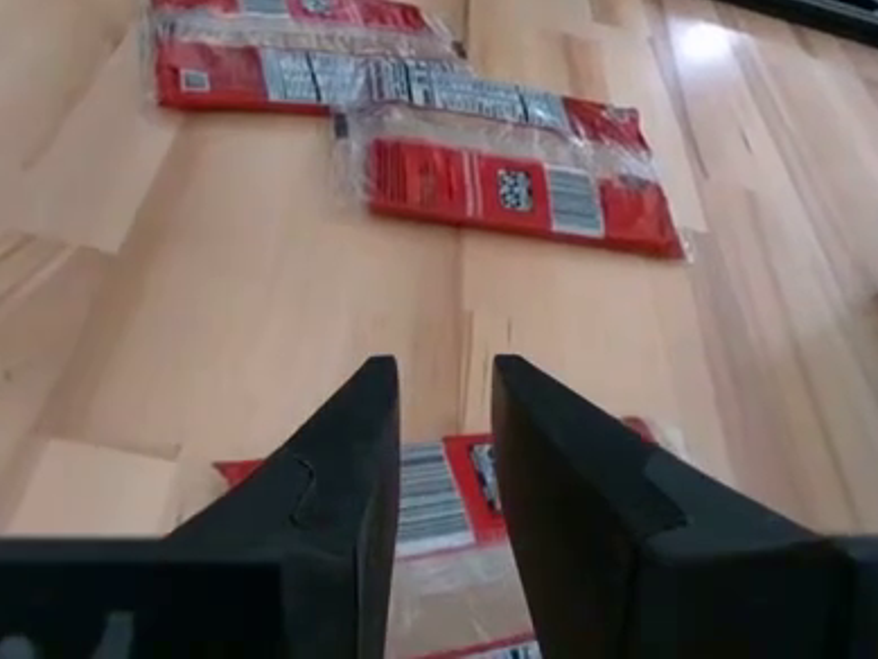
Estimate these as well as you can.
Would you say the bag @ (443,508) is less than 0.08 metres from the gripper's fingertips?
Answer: no
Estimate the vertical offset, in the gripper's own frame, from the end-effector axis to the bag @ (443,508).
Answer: 0.100 metres down
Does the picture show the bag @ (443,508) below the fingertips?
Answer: yes
